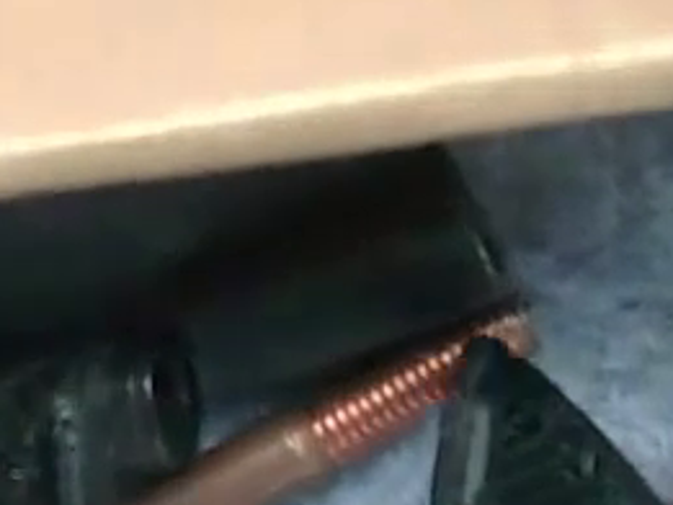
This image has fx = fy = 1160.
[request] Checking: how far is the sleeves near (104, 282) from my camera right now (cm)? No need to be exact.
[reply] I'd say 14 centimetres.
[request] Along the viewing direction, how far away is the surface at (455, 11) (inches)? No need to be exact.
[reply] The depth is 4 inches.
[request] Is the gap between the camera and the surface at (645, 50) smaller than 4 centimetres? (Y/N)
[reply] N
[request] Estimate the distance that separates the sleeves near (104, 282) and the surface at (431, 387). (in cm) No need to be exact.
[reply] About 4 centimetres, straight-line.
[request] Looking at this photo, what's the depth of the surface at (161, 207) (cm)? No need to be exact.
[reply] Its depth is about 14 centimetres.
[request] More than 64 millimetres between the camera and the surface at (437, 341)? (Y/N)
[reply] Y
